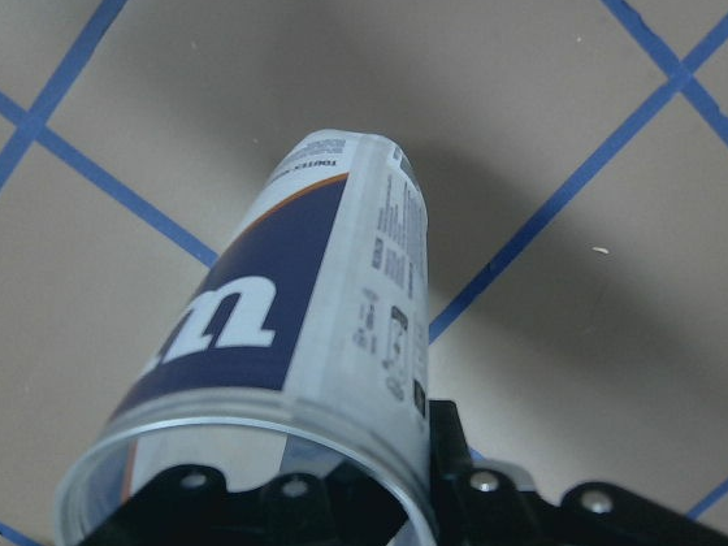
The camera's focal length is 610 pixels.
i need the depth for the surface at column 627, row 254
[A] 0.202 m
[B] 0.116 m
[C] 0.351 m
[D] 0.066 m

[C] 0.351 m

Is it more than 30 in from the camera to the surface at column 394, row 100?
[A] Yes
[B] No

[B] No

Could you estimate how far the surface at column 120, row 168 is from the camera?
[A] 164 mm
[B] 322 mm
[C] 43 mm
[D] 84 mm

[B] 322 mm

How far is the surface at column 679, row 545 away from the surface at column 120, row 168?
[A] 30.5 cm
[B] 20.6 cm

[A] 30.5 cm

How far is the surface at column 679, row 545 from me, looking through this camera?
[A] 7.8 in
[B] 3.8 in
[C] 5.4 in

[B] 3.8 in

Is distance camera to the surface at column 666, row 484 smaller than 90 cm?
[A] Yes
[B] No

[A] Yes

